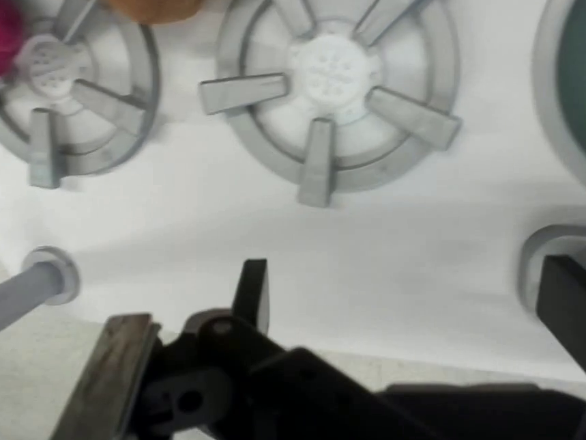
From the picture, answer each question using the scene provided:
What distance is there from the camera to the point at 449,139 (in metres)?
0.263

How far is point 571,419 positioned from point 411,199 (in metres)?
0.220

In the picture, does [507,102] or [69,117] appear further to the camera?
[69,117]

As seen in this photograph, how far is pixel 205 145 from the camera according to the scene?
0.320m

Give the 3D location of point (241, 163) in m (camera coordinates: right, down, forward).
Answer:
(-0.032, -0.035, 0.318)

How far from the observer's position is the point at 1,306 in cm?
30.5

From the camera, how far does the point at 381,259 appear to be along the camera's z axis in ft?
1.033

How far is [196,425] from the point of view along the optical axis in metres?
0.116

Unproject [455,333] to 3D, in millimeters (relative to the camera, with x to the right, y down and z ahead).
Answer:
(104, 72, 315)

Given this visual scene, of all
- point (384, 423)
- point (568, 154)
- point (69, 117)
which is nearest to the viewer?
point (384, 423)

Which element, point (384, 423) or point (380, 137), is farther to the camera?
point (380, 137)

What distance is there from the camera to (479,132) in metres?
0.280

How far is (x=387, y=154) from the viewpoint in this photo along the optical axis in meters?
0.287

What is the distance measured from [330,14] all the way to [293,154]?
3.13 inches

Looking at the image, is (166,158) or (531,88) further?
(166,158)

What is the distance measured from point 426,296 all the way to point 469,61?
14.3 centimetres

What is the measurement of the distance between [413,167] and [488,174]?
43 mm

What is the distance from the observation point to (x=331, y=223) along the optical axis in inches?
12.43

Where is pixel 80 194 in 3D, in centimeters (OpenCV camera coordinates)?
(-14.5, -1.7, 35.1)

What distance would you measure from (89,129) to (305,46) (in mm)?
151

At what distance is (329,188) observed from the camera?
287 mm

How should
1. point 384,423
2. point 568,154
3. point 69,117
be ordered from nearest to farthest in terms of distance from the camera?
point 384,423 < point 568,154 < point 69,117

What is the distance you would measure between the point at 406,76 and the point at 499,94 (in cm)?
5.2
